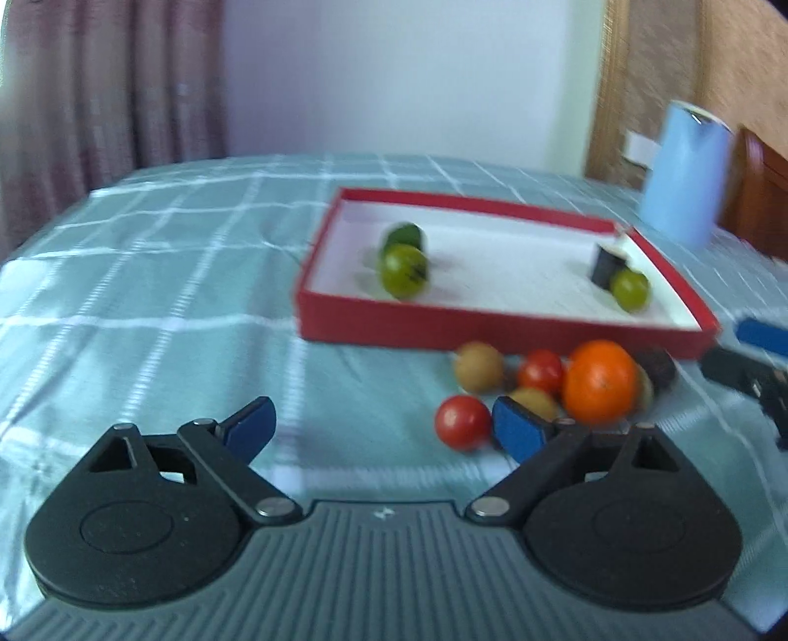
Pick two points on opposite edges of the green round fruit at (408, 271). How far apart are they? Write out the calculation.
Actual span: about 3.1 cm
Edges: (379, 271), (427, 271)
Span in the image = 427 - 379 = 48 px
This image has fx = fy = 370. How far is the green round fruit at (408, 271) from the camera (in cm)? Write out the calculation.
Distance from the camera = focal length * actual span / span in the image = 370 * 3.1 / 48 = 23.9 cm
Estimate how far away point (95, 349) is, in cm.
18.4
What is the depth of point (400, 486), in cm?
14.1
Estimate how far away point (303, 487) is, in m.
0.137
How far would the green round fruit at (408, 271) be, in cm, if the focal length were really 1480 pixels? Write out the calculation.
Distance from the camera = focal length * actual span / span in the image = 1480 * 3.1 / 48 = 95.6 cm
